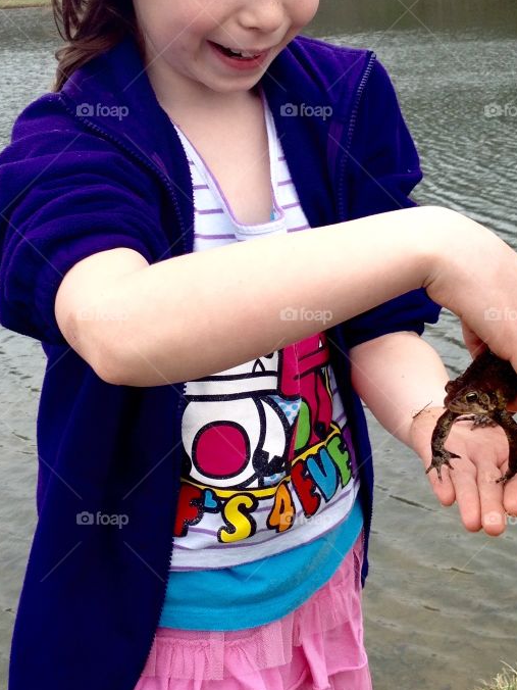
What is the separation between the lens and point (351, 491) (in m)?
1.98

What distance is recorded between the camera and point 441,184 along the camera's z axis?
1131cm

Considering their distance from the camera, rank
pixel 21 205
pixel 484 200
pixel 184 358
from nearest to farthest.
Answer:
pixel 184 358 → pixel 21 205 → pixel 484 200

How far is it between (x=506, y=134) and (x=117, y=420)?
12251 millimetres

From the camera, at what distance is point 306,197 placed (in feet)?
6.08

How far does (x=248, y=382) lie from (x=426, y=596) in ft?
11.8

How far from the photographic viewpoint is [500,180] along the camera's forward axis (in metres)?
11.2

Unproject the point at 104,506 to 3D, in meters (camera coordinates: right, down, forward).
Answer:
(-0.21, 0.22, 1.66)

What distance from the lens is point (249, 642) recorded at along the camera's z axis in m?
1.78

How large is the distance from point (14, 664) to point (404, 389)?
69cm

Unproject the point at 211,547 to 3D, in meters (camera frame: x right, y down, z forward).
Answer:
(-0.07, 0.29, 1.76)

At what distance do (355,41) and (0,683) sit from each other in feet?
65.7

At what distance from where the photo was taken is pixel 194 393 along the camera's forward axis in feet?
5.71

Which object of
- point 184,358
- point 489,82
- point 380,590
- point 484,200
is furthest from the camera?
point 489,82

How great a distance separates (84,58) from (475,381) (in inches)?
30.7

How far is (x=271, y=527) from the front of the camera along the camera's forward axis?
1.79 metres

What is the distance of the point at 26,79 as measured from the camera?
2251 cm

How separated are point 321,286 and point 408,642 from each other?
12.7 feet

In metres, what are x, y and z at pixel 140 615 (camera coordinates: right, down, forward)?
(-0.16, 0.38, 1.70)

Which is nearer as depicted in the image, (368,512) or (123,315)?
(123,315)

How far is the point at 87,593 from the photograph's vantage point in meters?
1.71

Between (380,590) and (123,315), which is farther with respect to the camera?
(380,590)
